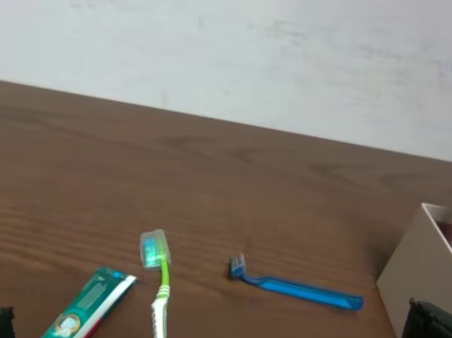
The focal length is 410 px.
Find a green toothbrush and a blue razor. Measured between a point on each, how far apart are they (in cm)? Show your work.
Green toothbrush: at (155, 257), depth ≈ 33.4 cm
Blue razor: at (312, 293), depth ≈ 33.4 cm
Gap in the image plane ≈ 13.2 cm
Depth gap = 33.4 - 33.4 = 0.0 cm
Straight-line distance = sqrt(gap in the image plane^2 + depth gap^2) = sqrt(13.2^2 + 0.0^2) = 13.2 cm
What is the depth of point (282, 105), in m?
0.603
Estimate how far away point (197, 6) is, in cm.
53.4
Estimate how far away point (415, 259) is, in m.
0.310
